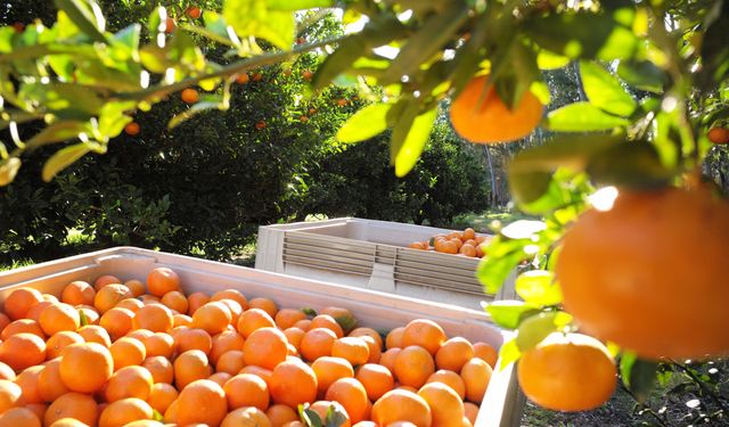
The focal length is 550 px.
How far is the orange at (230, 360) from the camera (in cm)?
145.1
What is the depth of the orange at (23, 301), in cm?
161.4
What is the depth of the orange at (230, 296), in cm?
181.7
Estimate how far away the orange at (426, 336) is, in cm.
155.2
